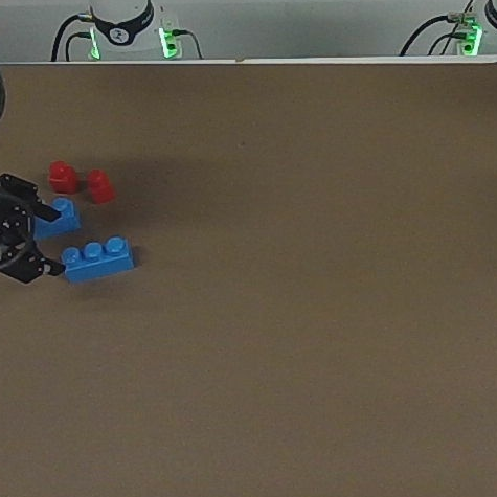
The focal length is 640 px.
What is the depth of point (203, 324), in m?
0.93
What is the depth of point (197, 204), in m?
1.05
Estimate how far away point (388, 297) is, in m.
0.96
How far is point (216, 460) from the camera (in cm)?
82.4
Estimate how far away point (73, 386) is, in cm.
87.7
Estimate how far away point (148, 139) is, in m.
1.13
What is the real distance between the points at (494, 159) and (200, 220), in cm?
51.1
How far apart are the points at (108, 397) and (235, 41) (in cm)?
136.3
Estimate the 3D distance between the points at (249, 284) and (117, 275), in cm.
20.0
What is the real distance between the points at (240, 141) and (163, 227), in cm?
21.0
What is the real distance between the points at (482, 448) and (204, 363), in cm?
39.1
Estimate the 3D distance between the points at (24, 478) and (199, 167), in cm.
52.0
